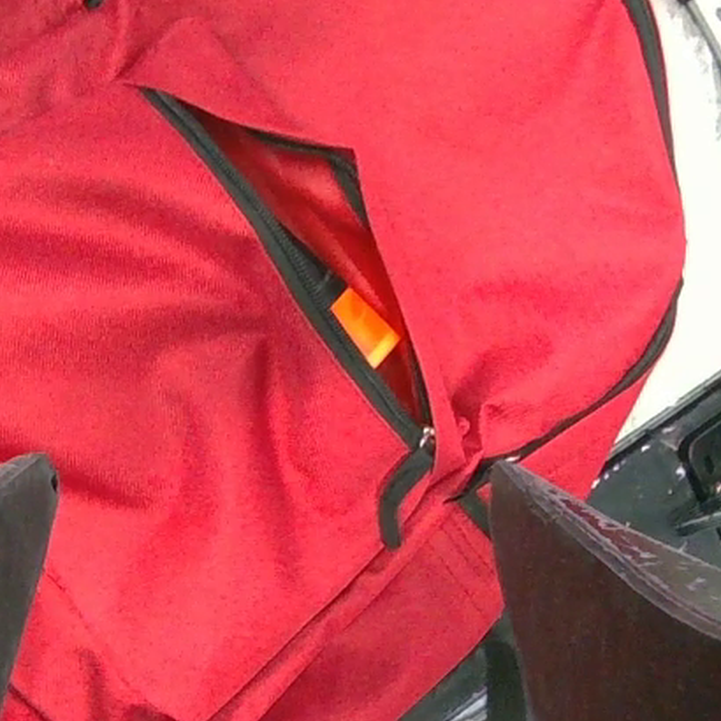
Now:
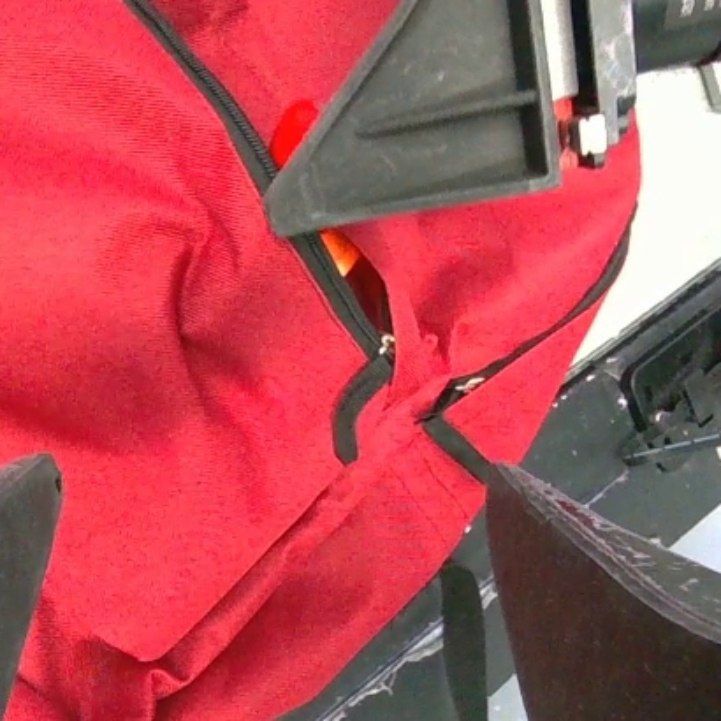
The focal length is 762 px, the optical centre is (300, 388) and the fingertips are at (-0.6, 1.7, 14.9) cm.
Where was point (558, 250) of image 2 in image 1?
[596, 330]
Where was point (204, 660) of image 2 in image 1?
out of view
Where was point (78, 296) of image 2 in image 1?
[133, 387]
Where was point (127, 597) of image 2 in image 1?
[174, 665]
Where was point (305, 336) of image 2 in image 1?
[343, 423]
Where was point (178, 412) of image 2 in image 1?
[224, 492]
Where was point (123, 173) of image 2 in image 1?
[179, 277]
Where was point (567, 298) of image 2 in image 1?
[606, 377]
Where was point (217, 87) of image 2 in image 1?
[251, 194]
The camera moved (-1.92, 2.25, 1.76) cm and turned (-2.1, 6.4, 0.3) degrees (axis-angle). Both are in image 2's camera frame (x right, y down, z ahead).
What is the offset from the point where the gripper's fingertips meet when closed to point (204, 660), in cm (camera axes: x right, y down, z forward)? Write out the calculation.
Same point in image 1: out of view, so can't triangulate
Depth by eye: about 28.9 cm
Right of the camera = (x - centre x) * depth / focal length = (204 - 300) * 28.9 / 762 = -3.6 cm
Down from the camera = (y - centre y) * depth / focal length = (660 - 388) * 28.9 / 762 = 10.3 cm
Offset = (right, down, depth) - fingertips = (-3.6, 10.3, 28.9) - (-0.6, 1.7, 14.9) = (-3.0, 8.6, 14.0) cm
If I closed now, would that point be between the fingertips? no
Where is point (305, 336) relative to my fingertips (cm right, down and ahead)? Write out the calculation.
Same point in image 1: (343, 423)
Lens distortion: small
Without the rotation = (343, 423) rotated by (2.1, -6.4, -0.3) degrees = (258, 395)
Shift in y = 395 - 336 = 59 px
Pixels from centre = 395 - 388 = 7 px
Depth = (focal length * move down - pixels from centre * move ahead) / shift = (762 * 2.25 - 7 * 1.76) / 59 = (1714.5 - 12.32) / 59 = 1702.18 / 59 = 28.9 cm
Right of the camera = (x - centre x) * depth / focal length = (305 - 300) * 28.9 / 762 = 0.2 cm
Down from the camera = (y - centre y) * depth / focal length = (336 - 388) * 28.9 / 762 = -2.0 cm
Offset = (right, down, depth) - fingertips = (0.2, -2.0, 28.9) - (-0.6, 1.7, 14.9) = (0.8, -3.7, 14.0) cm
If I closed now, would that point be between the fingertips? no
